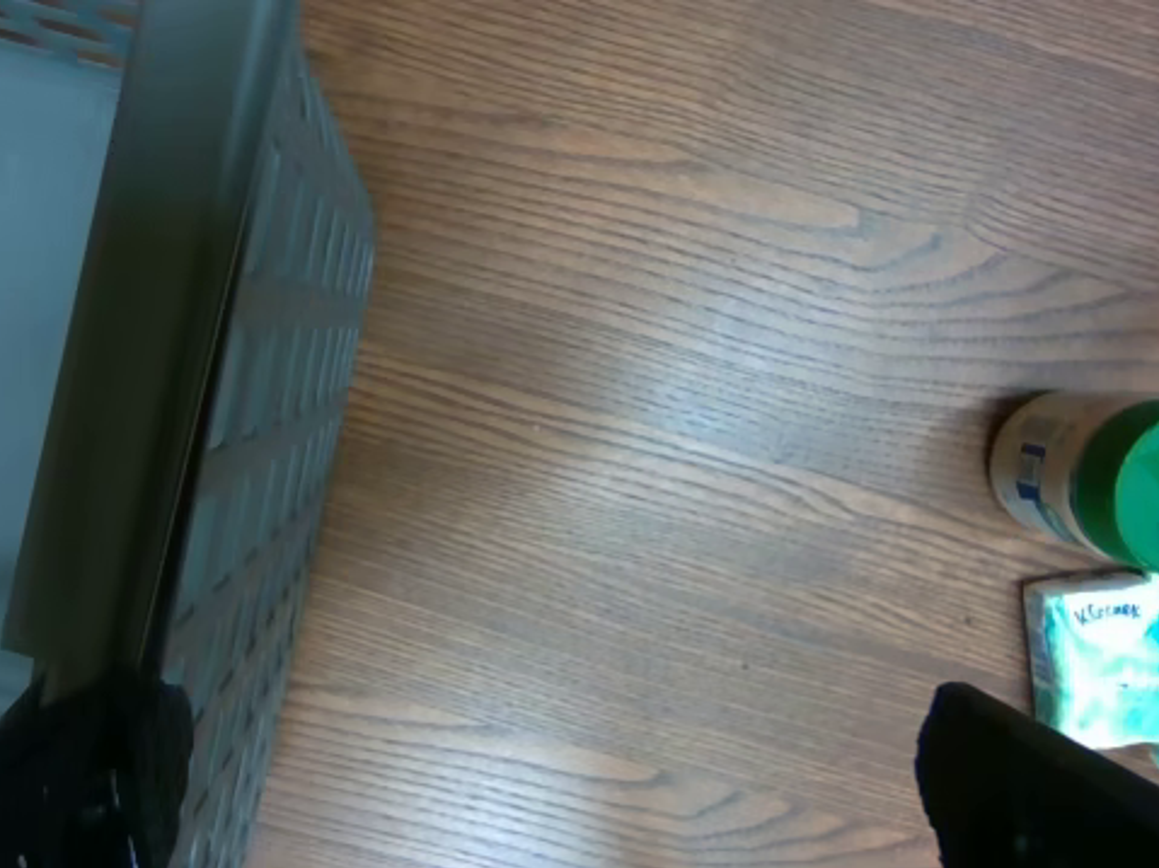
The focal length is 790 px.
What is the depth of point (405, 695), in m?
0.388
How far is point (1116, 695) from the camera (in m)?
0.352
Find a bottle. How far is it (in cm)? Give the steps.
Position in the image: (1152, 479)
Endpoints: (1128, 563), (1153, 399)
Apparent span = √((1153 − 1128)² + (563 − 399)²) = 166 px
Actual span ≈ 6.3 cm
Depth = focal length × actual span / apparent span = 790 × 6.3 / 166 = 30.0 cm
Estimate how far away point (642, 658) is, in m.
0.385
